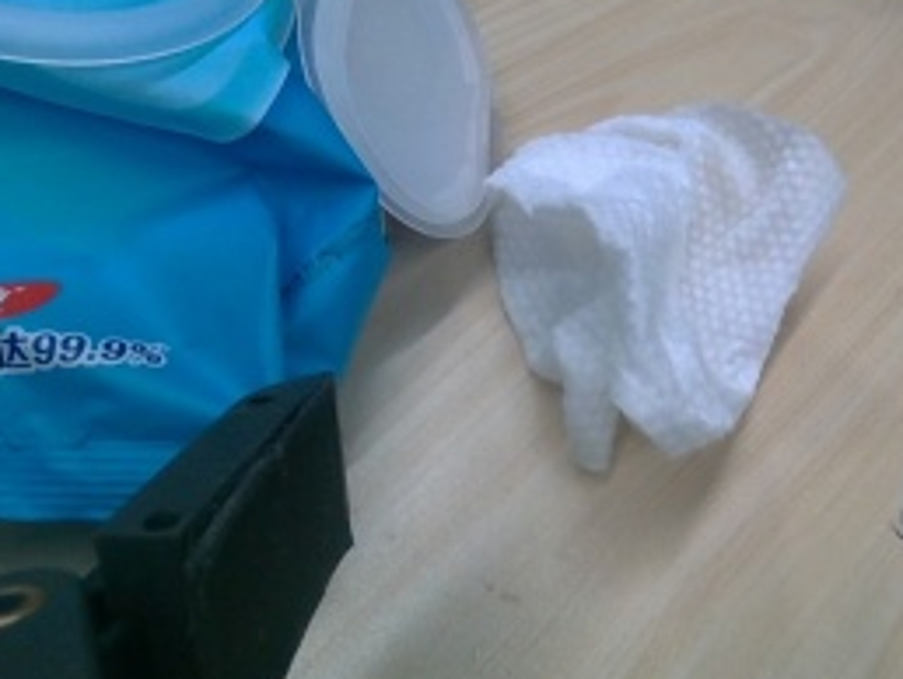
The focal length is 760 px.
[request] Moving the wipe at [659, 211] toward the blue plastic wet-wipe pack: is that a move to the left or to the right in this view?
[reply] left
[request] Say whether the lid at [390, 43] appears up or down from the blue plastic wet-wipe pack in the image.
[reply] up
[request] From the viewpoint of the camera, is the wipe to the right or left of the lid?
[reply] right
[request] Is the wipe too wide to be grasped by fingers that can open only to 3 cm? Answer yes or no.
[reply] Yes.
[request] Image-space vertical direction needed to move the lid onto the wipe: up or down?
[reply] down
